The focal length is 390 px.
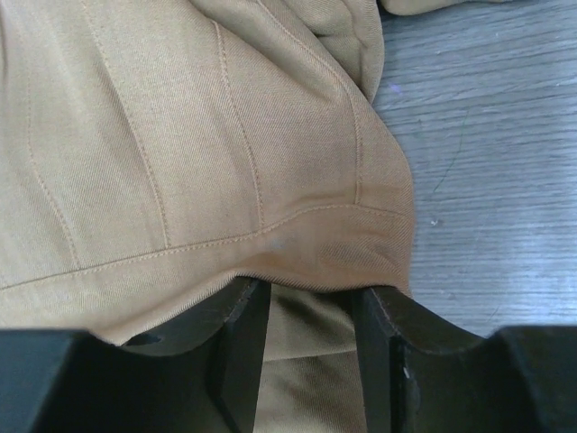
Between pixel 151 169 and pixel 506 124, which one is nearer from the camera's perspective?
pixel 506 124

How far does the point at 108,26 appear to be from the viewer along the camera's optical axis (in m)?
0.175

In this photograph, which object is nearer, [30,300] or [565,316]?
[565,316]

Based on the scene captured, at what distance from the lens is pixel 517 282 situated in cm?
14.4

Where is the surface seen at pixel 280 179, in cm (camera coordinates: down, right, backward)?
(-1.4, -0.3, -15.1)

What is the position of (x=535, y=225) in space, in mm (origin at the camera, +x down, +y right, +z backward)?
(4, 95, -142)

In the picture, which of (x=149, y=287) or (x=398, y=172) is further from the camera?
(x=149, y=287)

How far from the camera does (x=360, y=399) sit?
0.501ft

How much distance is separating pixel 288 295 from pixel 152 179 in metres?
0.077

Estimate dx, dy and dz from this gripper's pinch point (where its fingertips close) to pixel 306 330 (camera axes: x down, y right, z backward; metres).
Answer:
(0.024, -0.001, -0.001)

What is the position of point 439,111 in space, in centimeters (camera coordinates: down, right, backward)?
(-4.3, 6.2, -15.5)

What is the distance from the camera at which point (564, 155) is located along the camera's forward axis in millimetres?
139

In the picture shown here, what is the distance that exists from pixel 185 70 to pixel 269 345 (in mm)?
114

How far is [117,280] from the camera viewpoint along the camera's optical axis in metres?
0.182

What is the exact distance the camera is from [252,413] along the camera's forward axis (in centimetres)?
10.6

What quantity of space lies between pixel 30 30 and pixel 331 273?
0.188 meters

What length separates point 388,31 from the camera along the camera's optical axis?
0.163 m

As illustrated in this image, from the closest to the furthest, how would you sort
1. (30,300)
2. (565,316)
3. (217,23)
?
(565,316) < (217,23) < (30,300)

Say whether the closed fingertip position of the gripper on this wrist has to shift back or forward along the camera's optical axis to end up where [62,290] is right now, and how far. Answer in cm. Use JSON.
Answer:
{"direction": "forward", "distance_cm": 5.0}

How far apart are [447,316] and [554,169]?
0.070 meters

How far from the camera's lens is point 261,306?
121 mm

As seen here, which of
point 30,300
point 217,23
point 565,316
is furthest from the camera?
point 30,300

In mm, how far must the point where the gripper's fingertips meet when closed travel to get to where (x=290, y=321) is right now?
22

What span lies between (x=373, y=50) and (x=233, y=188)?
7.8 centimetres

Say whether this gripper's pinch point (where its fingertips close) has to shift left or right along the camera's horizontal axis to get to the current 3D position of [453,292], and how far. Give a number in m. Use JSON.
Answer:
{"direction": "right", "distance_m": 0.059}

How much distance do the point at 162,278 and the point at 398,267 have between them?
10.0 cm

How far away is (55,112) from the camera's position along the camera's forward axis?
0.629 ft
